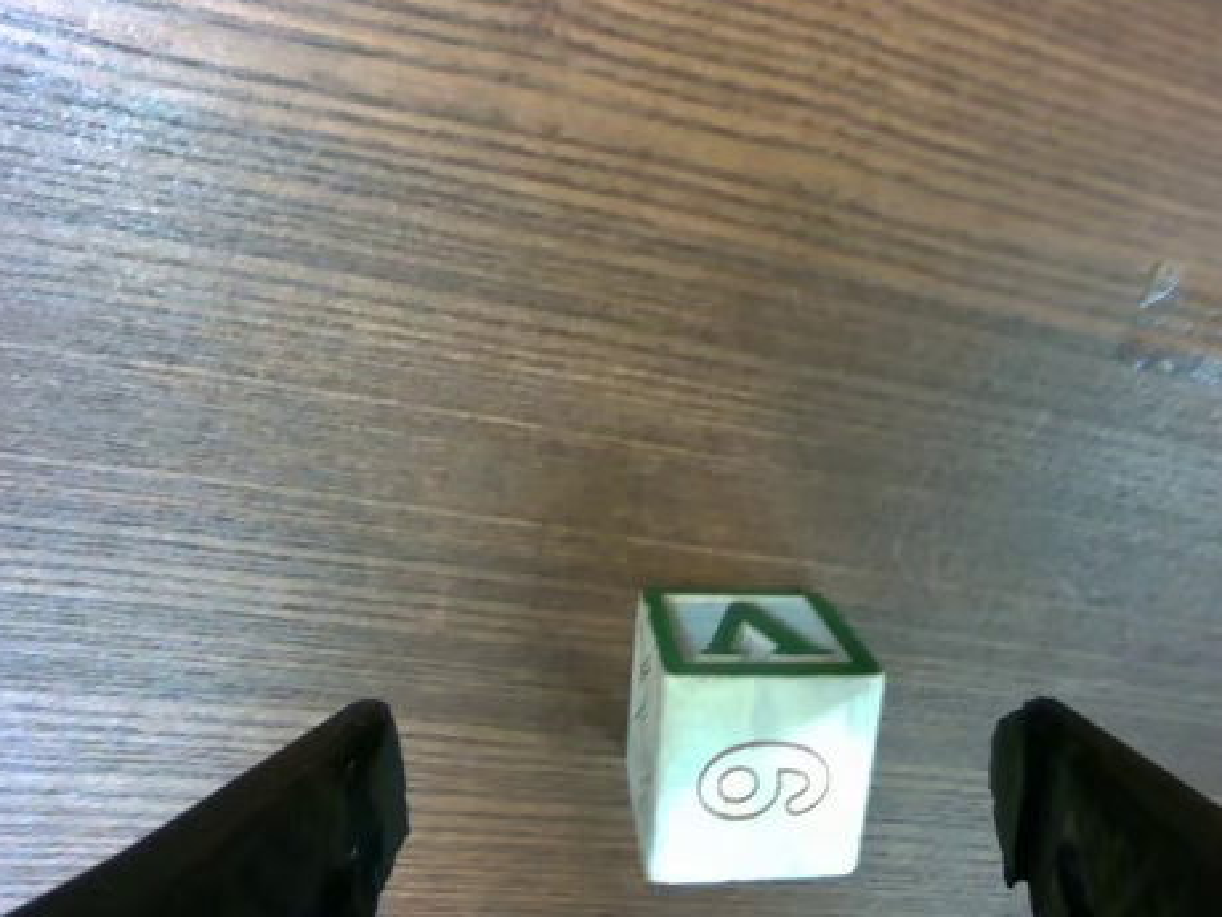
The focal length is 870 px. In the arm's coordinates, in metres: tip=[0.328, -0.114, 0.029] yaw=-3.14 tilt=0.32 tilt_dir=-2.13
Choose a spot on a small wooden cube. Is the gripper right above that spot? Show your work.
Small wooden cube: at (755, 676)
Where the gripper would land: (688, 688)
Offset right in the picture ~ 0.008 m
Offset up in the picture ~ 0.001 m
Picture right, in the arm's axes = (cos(yaw), sin(yaw)) = (cos(-3.14), sin(-3.14)) = (-1.000, -0.002)
Picture up, in the arm's axes = (-sin(yaw), cos(yaw)) = (0.002, -1.000)
Move = offset right * picture right + offset up * picture up = 0.008 * (-1.000, -0.002) + 0.001 * (0.002, -1.000) = (-0.008, -0.001) m
Target = tip + move = (0.328, -0.114) + (-0.008, -0.001) = (0.320, -0.115) m
Length of the move = sqrt((-0.008)**2 + (-0.001)**2) = 0.008 m
Lined up (within 0.02 m)? 0.008 < 0.02, so yes
